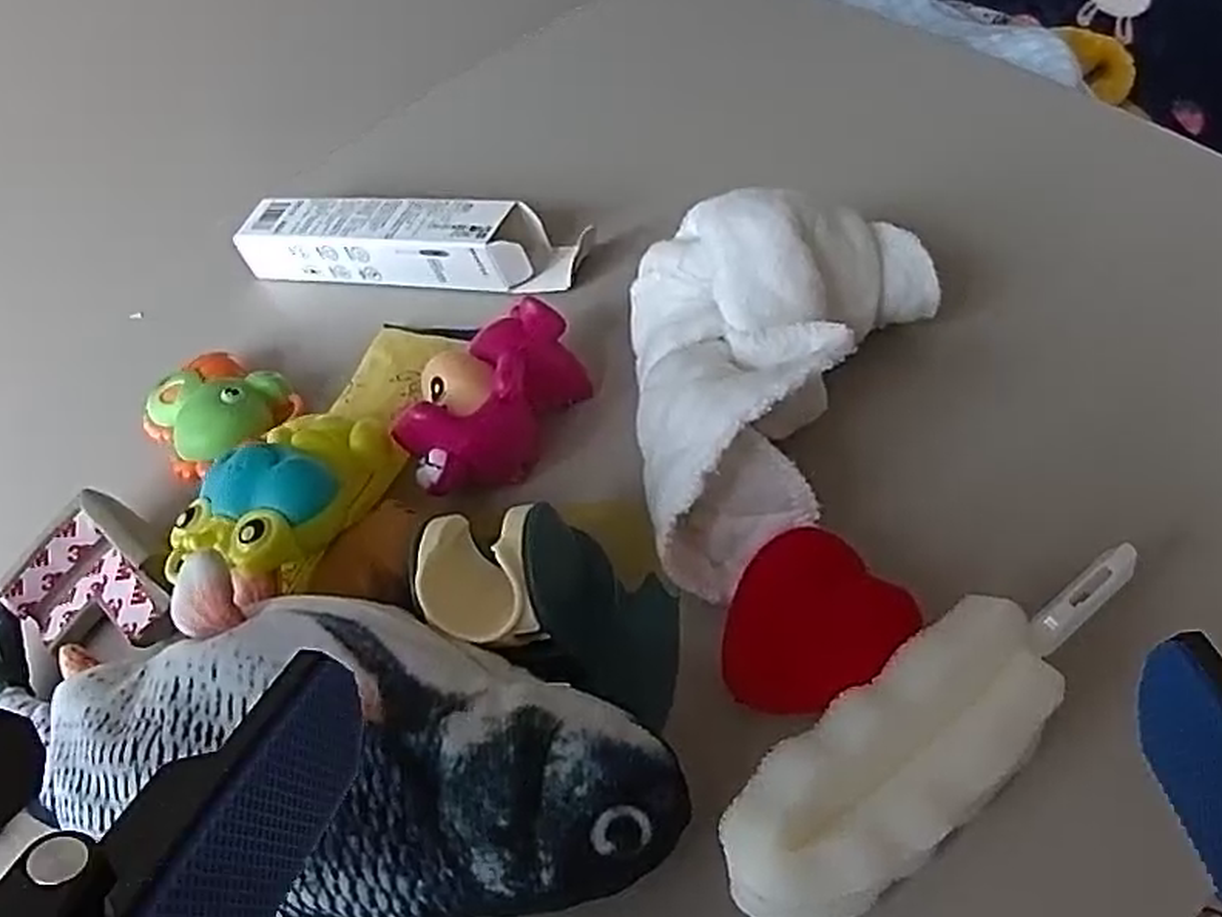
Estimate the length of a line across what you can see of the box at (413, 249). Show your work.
True size ≈ 3.6 cm
Endpoints: (413, 290), (414, 197)
Size in the image = √((414 − 413)² + (290 − 197)²) = 93 px
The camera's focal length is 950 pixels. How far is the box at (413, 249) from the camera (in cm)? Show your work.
Distance = focal length × true size ÷ size in the image = 950 × 3.6 ÷ 93 = 36.8 cm
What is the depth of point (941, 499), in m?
0.258
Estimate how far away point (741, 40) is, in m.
0.447
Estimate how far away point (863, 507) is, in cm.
26.1
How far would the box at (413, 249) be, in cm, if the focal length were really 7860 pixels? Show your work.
Distance = focal length × true size ÷ size in the image = 7860 × 3.6 ÷ 93 = 304.3 cm
